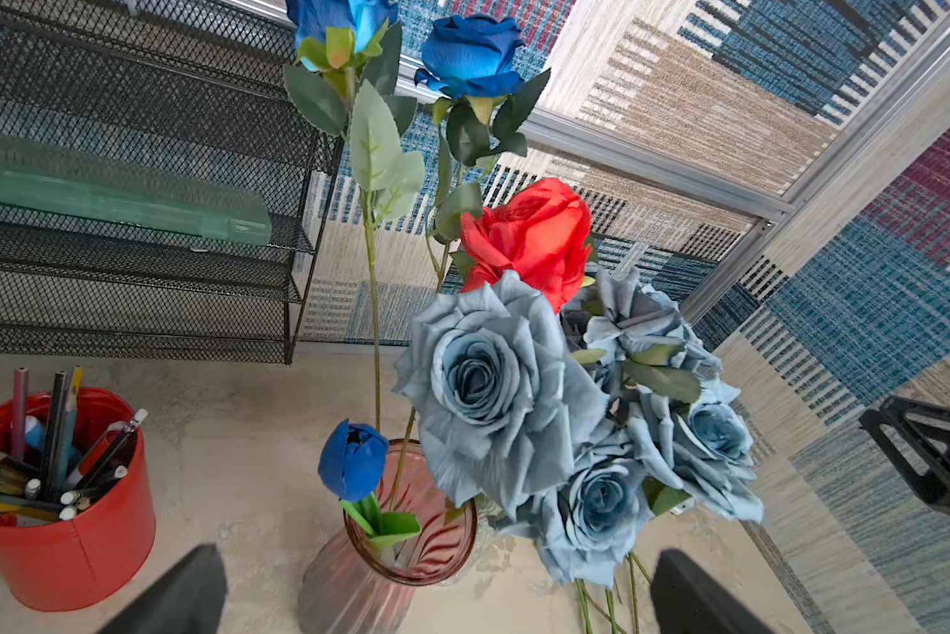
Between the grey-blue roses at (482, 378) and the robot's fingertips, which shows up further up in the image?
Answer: The grey-blue roses at (482, 378)
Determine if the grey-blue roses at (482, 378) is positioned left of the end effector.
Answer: No
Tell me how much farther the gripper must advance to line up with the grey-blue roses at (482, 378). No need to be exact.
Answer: ~9 cm
